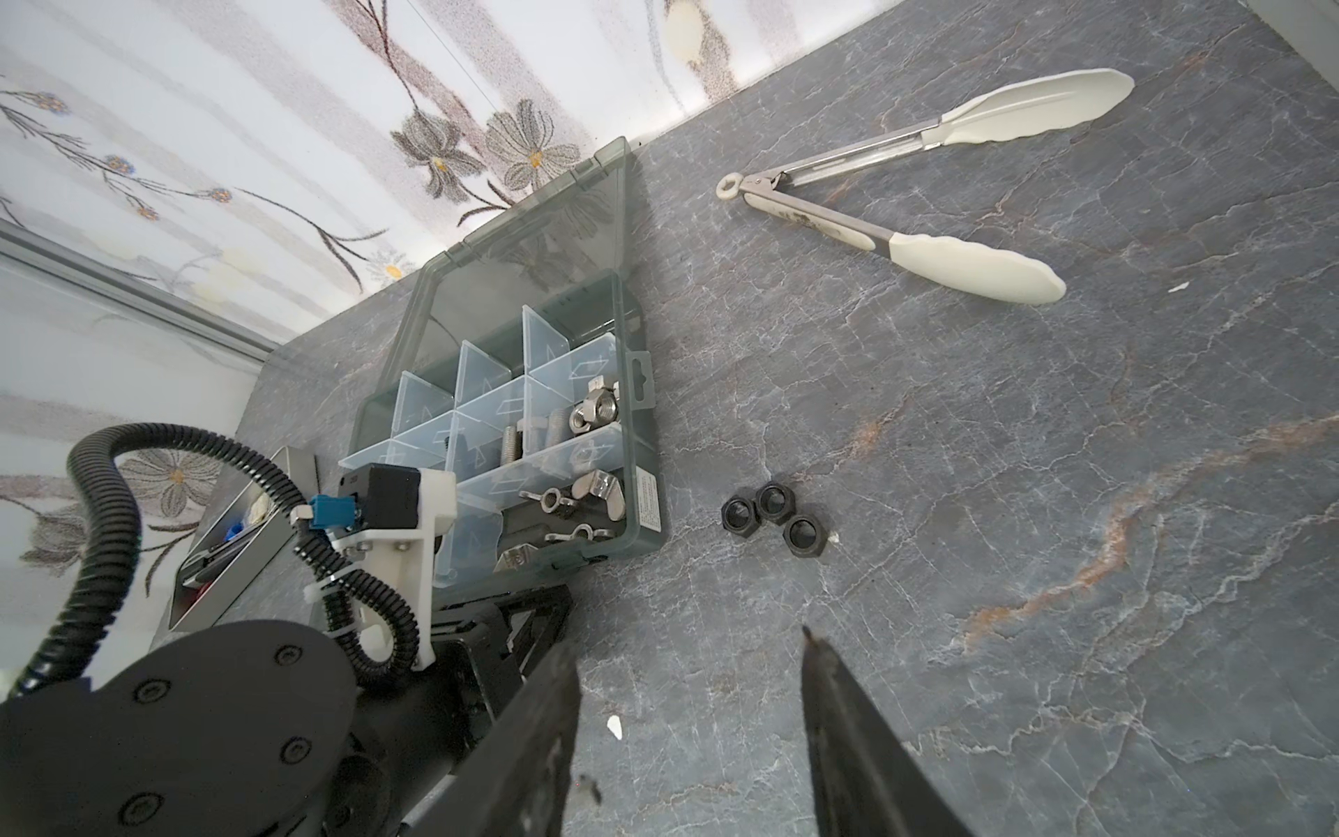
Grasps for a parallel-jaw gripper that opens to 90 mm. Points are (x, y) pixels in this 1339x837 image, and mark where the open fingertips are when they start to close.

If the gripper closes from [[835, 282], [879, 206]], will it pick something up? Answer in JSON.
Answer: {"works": true}

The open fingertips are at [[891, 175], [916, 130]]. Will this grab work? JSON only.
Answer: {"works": true}

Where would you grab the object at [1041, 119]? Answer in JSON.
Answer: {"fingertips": [[851, 287], [888, 209]]}

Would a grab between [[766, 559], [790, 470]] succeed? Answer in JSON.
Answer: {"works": true}

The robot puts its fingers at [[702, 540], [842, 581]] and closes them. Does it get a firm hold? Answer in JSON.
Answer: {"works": false, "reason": "slips"}

